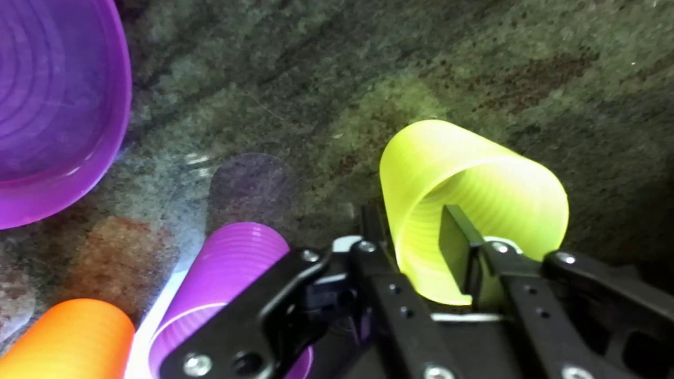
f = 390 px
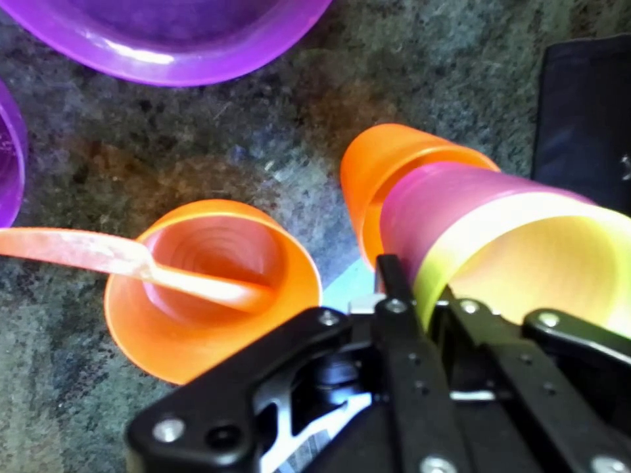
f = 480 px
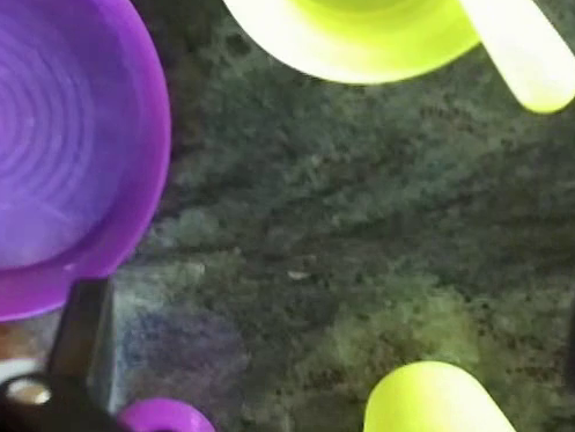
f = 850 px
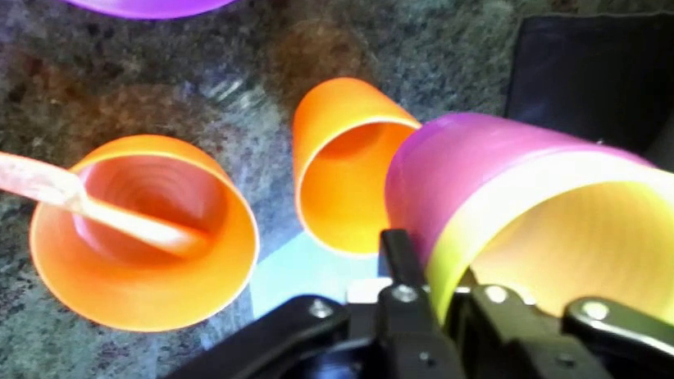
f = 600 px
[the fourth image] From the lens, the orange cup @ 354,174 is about 361 millimeters away.
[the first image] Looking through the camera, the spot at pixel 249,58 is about 200 millimeters away.
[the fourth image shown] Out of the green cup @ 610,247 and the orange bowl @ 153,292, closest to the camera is the green cup.
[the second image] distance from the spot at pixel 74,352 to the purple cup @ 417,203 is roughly 265 millimeters
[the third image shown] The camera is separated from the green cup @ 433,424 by 343 millimeters.
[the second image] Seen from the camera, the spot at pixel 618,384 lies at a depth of 103 millimeters.
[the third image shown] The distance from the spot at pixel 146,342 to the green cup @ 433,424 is 141 millimeters.
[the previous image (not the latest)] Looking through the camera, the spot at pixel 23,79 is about 362 millimeters away.
